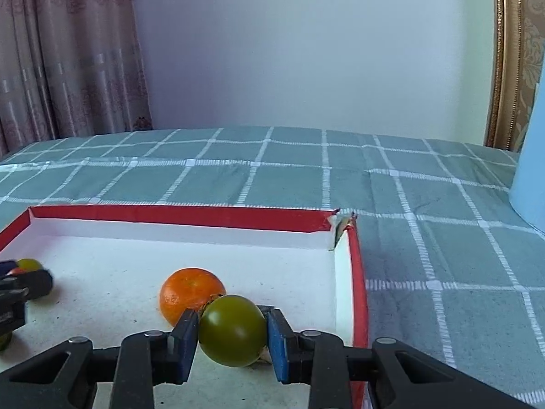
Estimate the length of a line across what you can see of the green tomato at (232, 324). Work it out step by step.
Actual span ≈ 3.0 cm
Edge pixels: (232, 294), (232, 366)
Apparent span = 366 − 294 = 72 px
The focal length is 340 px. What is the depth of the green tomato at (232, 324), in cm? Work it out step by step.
Depth = focal length × actual span ÷ apparent span = 340 × 3.0 ÷ 72 = 14.2 cm
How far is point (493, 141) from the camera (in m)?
0.678
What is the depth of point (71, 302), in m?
0.249
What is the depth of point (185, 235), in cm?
30.1
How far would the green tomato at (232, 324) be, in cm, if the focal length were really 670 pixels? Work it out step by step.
Depth = focal length × actual span ÷ apparent span = 670 × 3.0 ÷ 72 = 27.9 cm
